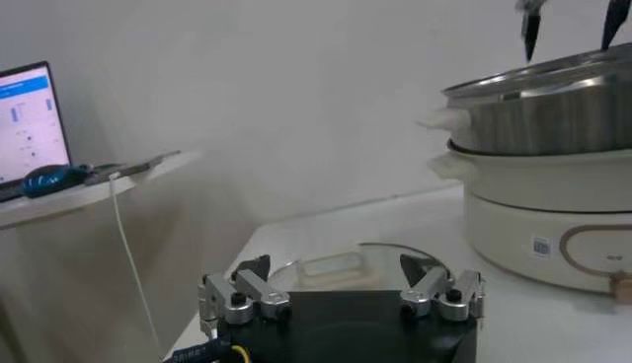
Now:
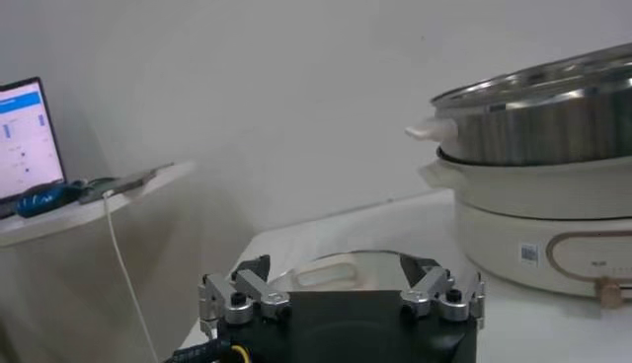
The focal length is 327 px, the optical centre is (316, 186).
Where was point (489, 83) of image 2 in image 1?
[502, 77]
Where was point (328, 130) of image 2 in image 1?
[335, 122]
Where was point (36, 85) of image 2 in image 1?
[44, 69]
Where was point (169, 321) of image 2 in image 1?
[170, 310]
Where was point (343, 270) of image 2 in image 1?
[348, 260]
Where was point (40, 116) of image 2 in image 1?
[48, 101]
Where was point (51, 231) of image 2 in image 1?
[56, 211]
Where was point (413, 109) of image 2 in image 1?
[422, 103]
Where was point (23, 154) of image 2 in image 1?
[29, 138]
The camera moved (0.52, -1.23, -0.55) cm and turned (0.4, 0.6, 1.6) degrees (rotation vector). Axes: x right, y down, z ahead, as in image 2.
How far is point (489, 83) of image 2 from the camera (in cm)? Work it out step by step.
Same point in image 1: (502, 77)
Lens distortion: small
With the camera's turn undone = (502, 77) rotated by (-0.4, -0.6, -1.6) degrees = (494, 75)
Disparity in y = 75 - 83 = -8 px, too small to triangulate
Depth ~ 49.5 cm
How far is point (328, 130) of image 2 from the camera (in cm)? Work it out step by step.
Same point in image 1: (335, 122)
Lens distortion: small
With the camera's turn undone = (335, 122) rotated by (-0.4, -0.6, -1.6) degrees = (330, 124)
Disparity in y = 124 - 130 = -6 px, too small to triangulate
Depth ~ 72.9 cm
